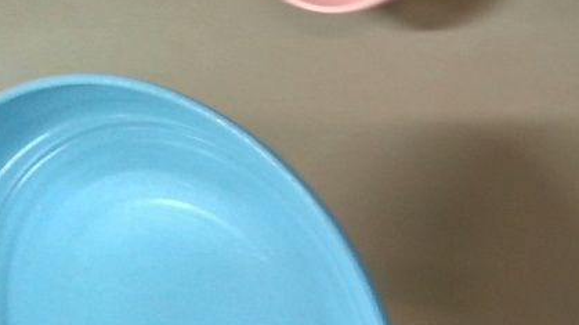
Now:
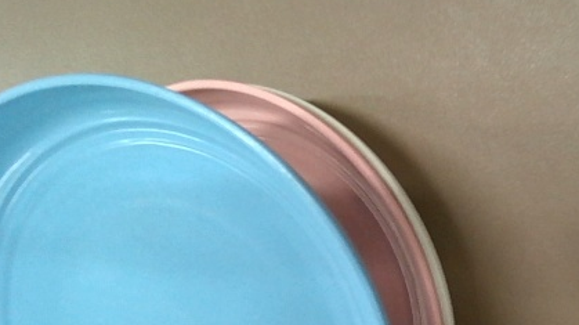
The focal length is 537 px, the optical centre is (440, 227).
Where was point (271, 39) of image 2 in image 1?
hidden
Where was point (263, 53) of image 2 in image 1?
hidden
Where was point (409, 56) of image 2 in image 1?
hidden
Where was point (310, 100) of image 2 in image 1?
hidden
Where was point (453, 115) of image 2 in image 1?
hidden
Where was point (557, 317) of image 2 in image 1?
hidden
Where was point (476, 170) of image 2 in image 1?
hidden
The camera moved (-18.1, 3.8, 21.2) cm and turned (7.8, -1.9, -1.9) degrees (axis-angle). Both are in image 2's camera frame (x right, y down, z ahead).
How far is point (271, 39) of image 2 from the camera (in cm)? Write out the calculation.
Same point in image 1: hidden, so can't triangulate
Depth ≈ 22.7 cm
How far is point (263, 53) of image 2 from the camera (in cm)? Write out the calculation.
Same point in image 1: hidden, so can't triangulate
Depth ≈ 23.0 cm
